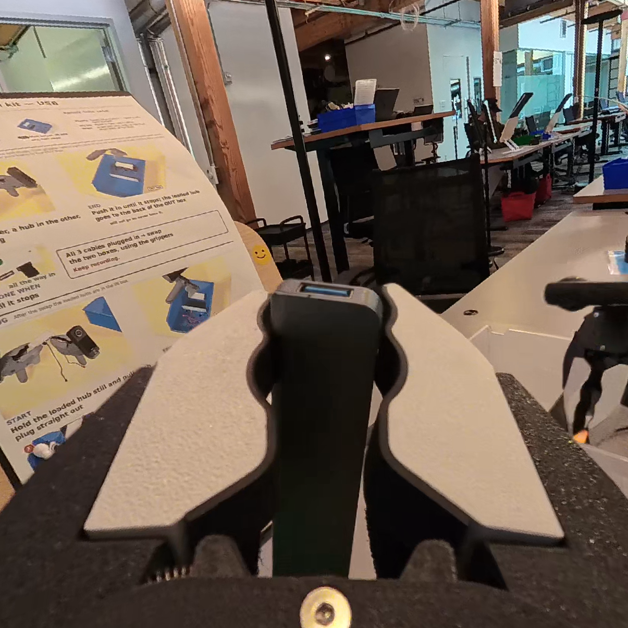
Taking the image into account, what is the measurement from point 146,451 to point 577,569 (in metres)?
0.069

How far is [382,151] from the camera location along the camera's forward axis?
14.015 feet

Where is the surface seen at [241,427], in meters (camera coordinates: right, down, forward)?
(-0.013, 0.022, 0.079)

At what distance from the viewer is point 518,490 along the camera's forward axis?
6.6 centimetres

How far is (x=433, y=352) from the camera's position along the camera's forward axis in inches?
3.85

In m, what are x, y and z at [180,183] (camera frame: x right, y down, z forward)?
(-0.148, -0.144, 0.476)

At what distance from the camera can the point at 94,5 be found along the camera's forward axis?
350.1 centimetres

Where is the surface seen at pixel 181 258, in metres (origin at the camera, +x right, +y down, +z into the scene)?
(-0.139, -0.057, 0.448)

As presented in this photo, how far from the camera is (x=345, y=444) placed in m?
0.119

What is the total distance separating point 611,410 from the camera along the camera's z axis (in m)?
0.409

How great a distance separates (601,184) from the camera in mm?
1905

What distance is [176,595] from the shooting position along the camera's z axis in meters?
0.051

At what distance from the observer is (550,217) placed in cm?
447.7

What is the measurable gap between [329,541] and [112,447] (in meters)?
0.084
